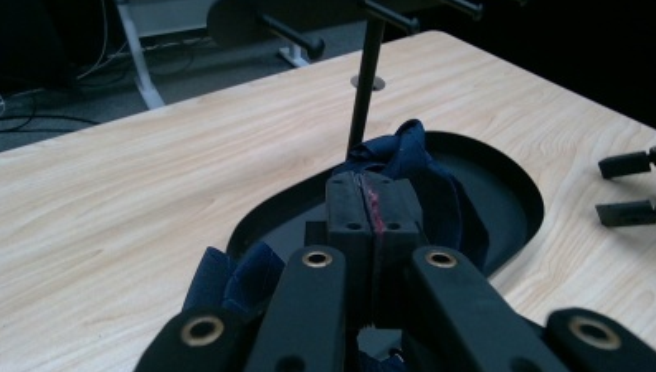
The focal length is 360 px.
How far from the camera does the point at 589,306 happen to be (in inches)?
11.25

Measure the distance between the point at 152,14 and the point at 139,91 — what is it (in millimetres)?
353

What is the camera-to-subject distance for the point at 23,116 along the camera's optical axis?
1398 millimetres

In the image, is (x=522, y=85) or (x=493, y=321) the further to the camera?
(x=522, y=85)

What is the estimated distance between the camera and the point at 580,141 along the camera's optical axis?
0.446 metres

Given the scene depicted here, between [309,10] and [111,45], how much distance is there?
1889mm

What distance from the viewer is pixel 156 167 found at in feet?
1.171

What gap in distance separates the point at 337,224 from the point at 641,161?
432mm

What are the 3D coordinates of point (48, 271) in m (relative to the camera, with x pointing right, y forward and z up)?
(-0.213, 0.269, -0.066)

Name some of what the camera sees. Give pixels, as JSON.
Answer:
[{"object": "dark blue cloth", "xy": [422, 169]}]

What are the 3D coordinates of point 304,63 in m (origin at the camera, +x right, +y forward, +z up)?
(-0.119, 1.830, 0.627)

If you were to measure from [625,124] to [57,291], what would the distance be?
65.9 cm

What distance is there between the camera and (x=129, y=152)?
0.369 m

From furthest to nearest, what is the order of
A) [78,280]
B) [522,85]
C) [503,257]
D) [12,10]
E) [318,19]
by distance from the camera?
[12,10]
[522,85]
[503,257]
[78,280]
[318,19]

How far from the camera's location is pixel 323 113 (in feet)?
1.465

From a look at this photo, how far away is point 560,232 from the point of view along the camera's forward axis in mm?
337

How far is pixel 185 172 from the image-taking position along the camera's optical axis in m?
0.355

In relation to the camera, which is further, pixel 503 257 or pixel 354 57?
pixel 354 57
